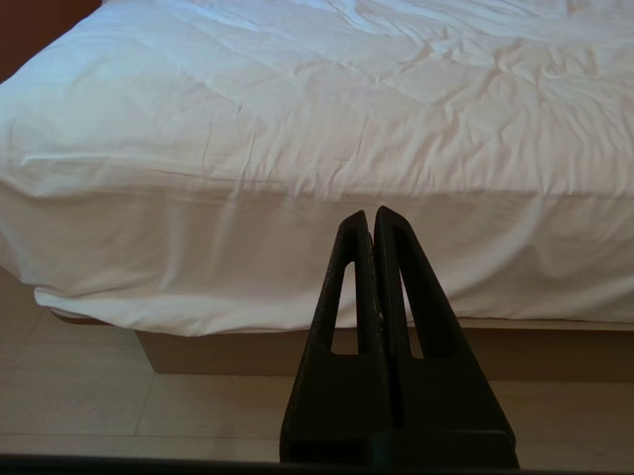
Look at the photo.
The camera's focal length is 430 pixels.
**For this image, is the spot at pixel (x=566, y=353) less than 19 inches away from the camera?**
no

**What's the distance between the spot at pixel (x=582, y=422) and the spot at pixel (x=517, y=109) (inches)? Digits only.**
27.5

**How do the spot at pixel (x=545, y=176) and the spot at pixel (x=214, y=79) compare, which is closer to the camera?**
spot at pixel (x=545, y=176)

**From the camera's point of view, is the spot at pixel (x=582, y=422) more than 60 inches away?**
no

